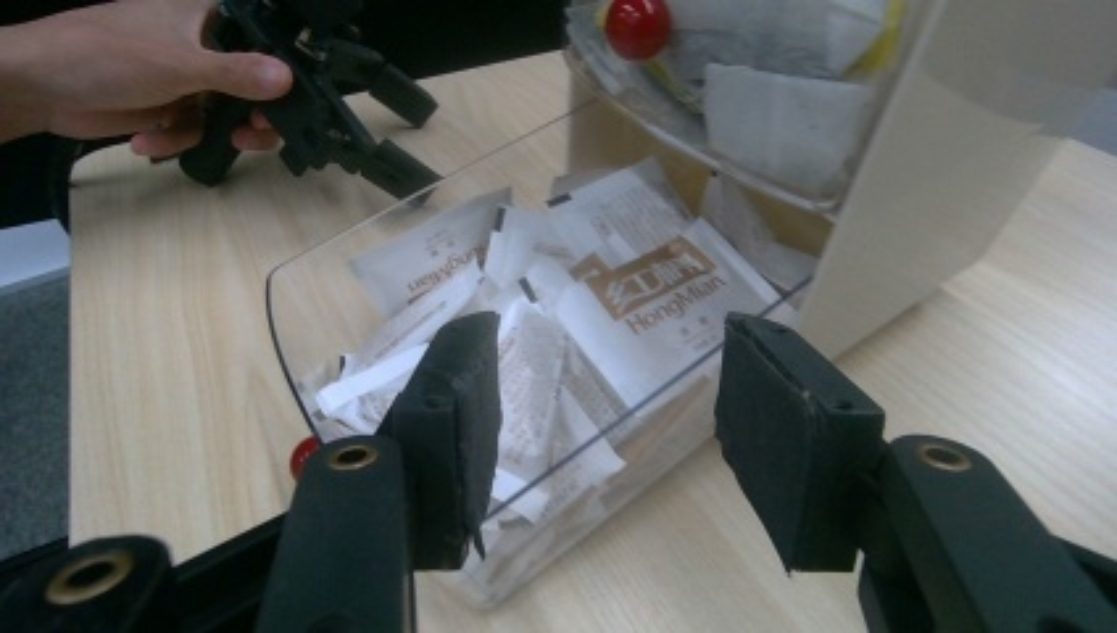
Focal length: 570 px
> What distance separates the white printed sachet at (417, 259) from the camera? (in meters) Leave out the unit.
0.219
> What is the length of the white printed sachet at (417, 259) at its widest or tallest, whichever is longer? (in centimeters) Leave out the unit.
5.4
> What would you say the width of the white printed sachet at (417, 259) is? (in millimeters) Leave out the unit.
23
